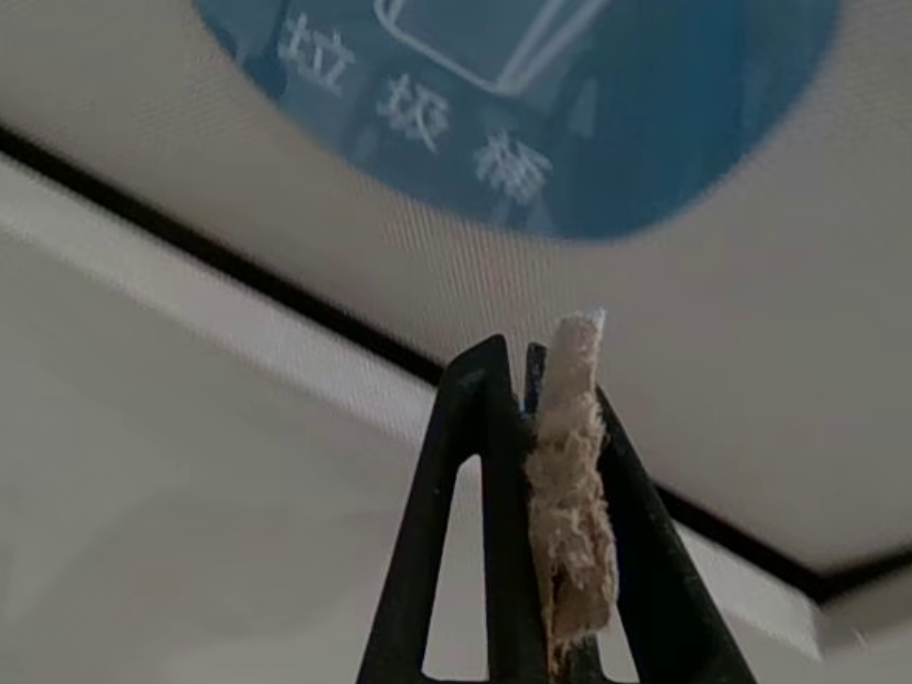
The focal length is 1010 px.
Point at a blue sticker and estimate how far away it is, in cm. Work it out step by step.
Position in the image: (528, 23)
Endpoints: (223, 45), (824, 45)
Size in the image = 824 - 223 = 601 px
Physical size ≈ 10.2 cm
Depth = focal length · physical size / size in the image = 1010 · 10.2 / 601 = 17.1 cm
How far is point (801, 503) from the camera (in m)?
0.243
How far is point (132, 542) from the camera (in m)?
0.340
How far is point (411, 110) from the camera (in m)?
0.181
